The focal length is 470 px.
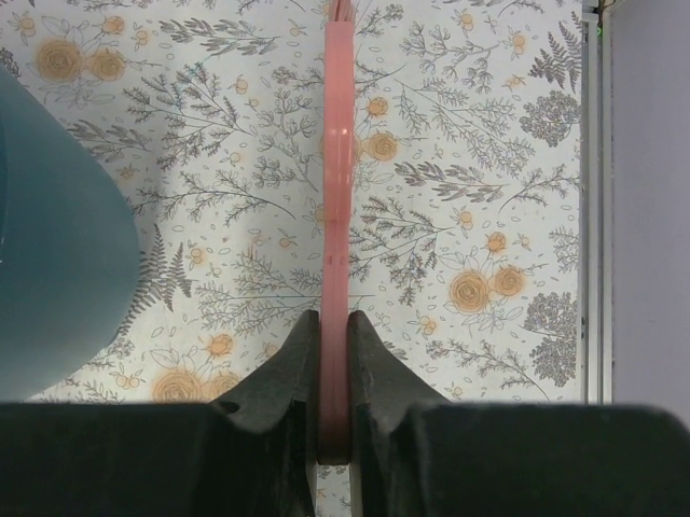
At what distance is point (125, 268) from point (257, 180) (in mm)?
141

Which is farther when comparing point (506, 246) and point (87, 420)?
point (506, 246)

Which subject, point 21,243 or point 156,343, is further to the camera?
point 156,343

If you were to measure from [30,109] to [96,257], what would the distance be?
0.318 ft

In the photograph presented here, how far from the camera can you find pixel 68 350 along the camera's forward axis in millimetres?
280

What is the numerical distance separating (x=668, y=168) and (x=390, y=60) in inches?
11.19

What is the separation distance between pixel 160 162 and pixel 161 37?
118mm

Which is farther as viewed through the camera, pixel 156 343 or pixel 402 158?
pixel 402 158

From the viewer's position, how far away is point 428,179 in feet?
1.471

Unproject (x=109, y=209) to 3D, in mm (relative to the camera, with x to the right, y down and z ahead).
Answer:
(-154, -32, 302)

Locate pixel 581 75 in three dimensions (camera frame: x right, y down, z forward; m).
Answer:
(0.246, -0.190, 0.487)

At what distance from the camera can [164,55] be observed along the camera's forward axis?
423 mm

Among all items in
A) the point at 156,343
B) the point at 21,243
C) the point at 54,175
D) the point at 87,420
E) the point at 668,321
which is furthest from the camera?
the point at 668,321

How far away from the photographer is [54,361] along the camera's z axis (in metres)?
0.270

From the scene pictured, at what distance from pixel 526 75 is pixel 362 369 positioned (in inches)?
18.45

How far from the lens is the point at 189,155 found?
16.43 inches

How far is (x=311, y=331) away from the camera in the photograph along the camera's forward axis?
4.82 inches

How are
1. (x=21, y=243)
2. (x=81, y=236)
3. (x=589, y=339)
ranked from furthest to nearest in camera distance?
(x=589, y=339), (x=81, y=236), (x=21, y=243)

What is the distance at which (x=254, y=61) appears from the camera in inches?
17.11

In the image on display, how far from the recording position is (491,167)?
0.459 metres

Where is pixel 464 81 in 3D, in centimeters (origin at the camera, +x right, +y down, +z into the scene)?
(11.8, -17.5, 46.4)

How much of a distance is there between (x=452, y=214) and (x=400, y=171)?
0.064m

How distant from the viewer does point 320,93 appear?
0.441 metres
